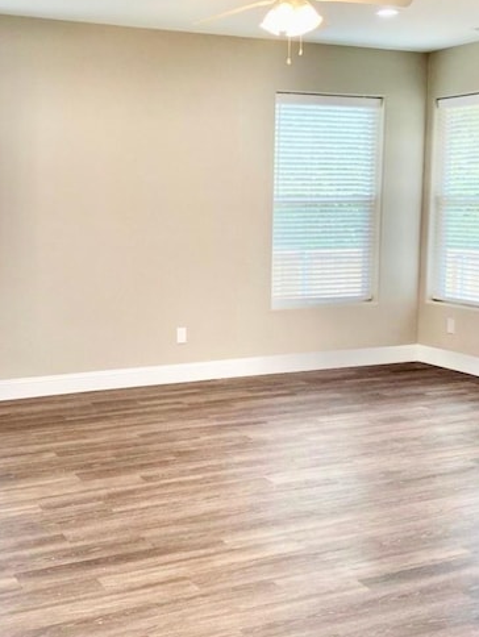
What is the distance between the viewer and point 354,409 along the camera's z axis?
18.7 feet

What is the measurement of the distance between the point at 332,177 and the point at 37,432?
11.1 feet

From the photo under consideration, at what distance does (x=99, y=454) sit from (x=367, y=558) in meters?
1.77

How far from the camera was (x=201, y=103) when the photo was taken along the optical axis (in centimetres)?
615

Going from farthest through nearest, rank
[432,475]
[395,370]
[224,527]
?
[395,370] > [432,475] > [224,527]

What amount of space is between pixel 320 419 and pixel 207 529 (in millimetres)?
1989

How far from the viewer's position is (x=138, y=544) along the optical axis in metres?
3.41

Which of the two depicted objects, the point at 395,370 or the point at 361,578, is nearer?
the point at 361,578

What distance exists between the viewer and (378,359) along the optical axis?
7304mm

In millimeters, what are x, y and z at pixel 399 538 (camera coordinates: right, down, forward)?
(676, 937, 3582)

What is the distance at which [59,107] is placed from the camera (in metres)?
5.61

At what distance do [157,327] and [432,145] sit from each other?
2966 mm

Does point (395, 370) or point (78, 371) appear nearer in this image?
point (78, 371)

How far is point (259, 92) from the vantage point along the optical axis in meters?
6.40

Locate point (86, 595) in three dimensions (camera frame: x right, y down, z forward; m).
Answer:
(-0.56, 1.01, 2.97)

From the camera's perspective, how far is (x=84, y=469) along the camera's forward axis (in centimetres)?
431

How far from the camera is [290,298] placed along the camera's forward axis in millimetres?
6801

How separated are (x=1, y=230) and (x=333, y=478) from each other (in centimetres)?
284

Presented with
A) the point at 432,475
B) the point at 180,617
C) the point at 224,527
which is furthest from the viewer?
the point at 432,475

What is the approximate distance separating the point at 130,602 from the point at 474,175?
5054 millimetres

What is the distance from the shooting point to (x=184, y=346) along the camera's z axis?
6.34 meters

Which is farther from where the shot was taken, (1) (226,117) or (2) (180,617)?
(1) (226,117)

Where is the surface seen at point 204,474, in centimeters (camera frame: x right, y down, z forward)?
(-19, 81, 429)
